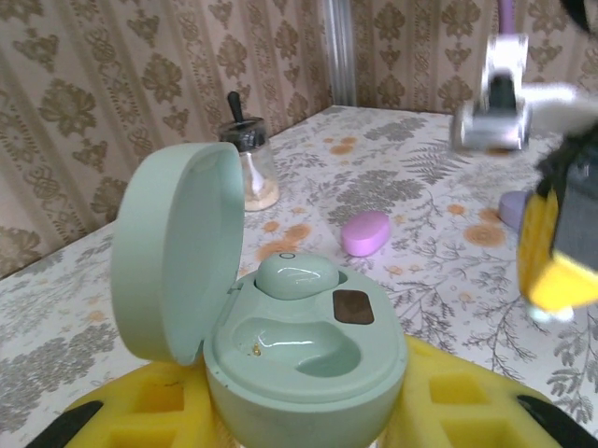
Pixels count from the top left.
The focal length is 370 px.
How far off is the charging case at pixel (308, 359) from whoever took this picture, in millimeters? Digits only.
68

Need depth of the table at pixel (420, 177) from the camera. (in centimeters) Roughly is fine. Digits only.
50

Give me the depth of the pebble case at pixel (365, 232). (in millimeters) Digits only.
370

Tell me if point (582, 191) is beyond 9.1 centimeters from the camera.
yes

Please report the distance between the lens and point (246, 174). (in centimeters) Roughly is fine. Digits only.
46

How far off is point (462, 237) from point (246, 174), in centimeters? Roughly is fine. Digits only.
26

